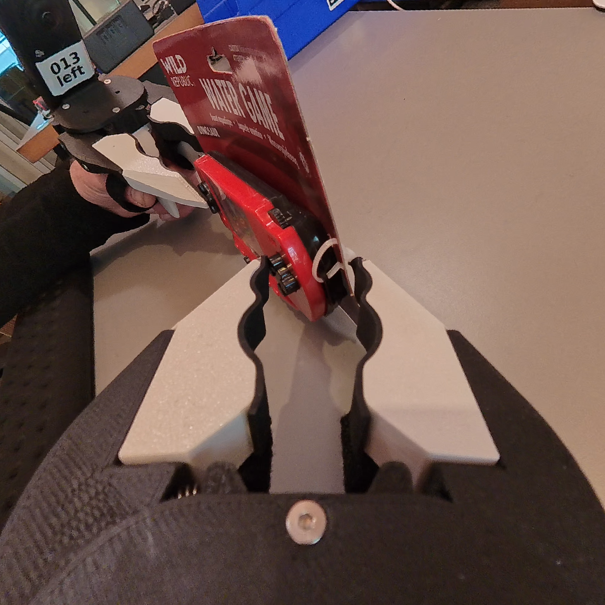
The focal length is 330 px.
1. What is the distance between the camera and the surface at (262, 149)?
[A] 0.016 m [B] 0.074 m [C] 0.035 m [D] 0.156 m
D
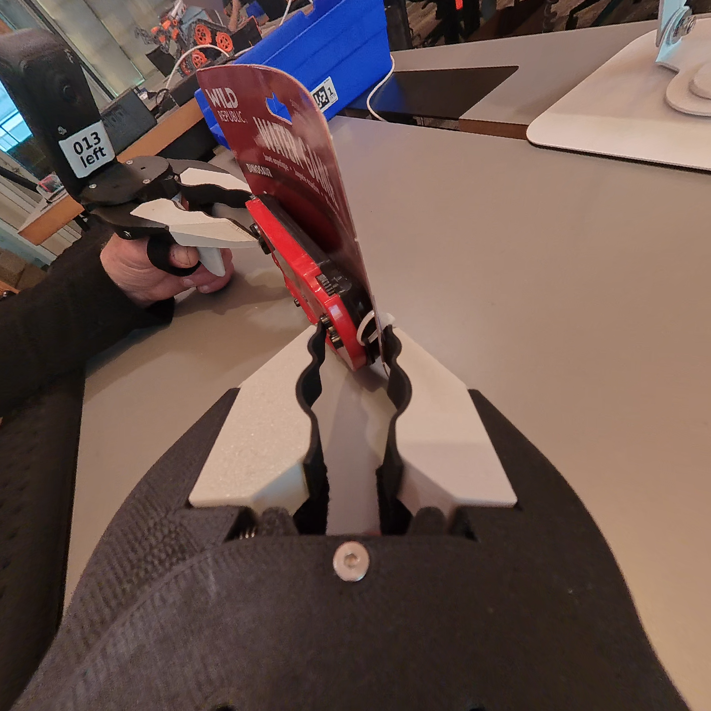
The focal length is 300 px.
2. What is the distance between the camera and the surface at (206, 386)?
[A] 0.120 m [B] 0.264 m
B
